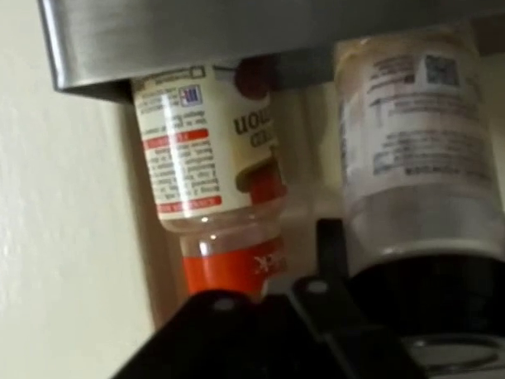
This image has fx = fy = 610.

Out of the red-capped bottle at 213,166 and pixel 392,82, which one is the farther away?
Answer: the red-capped bottle at 213,166
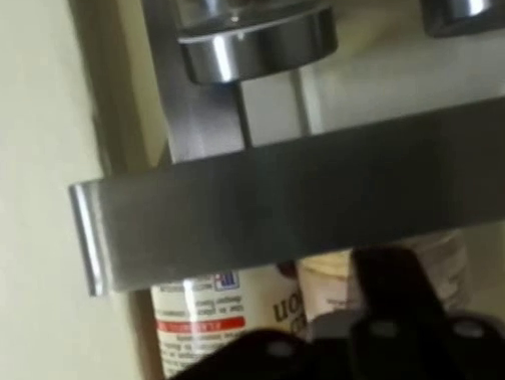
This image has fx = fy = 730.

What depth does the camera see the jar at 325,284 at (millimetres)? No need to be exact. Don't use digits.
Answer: one hundred eighty-two millimetres
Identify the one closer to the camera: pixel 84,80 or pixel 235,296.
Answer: pixel 235,296
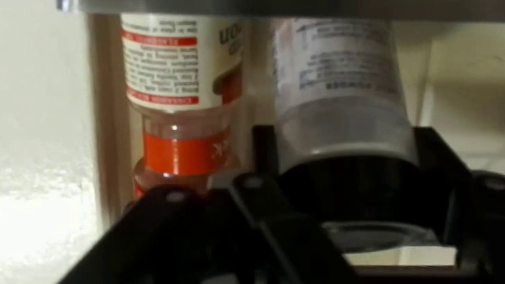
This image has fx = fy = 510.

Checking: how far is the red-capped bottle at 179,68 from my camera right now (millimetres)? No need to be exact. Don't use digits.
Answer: one hundred sixty-nine millimetres
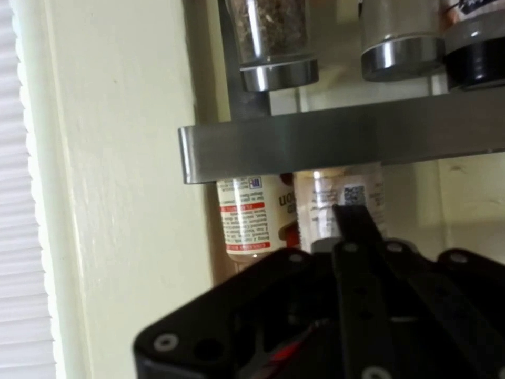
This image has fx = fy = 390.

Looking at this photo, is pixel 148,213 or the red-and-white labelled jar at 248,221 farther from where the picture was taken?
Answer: pixel 148,213
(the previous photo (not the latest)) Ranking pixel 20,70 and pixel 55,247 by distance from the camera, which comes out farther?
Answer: pixel 55,247
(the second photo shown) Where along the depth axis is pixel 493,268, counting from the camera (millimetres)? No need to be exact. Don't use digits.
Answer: two hundred thirty-two millimetres
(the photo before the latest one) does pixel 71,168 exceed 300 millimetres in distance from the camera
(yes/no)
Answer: no
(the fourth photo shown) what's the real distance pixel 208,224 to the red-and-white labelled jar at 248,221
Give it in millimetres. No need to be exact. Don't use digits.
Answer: forty millimetres
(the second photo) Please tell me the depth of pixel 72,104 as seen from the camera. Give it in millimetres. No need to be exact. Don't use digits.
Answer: two hundred nineteen millimetres
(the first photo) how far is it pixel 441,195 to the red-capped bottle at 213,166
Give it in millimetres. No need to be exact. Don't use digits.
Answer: seventy-three millimetres
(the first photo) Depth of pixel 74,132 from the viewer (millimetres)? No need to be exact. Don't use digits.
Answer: two hundred twenty-four millimetres
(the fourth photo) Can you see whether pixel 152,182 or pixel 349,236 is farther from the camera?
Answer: pixel 152,182
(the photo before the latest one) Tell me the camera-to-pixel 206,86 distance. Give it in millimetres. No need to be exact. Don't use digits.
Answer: one hundred seventy-three millimetres
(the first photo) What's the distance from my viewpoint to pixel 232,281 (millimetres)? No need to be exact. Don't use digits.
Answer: one hundred ninety-four millimetres
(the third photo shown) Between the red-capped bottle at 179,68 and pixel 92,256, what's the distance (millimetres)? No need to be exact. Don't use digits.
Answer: eighty-five millimetres
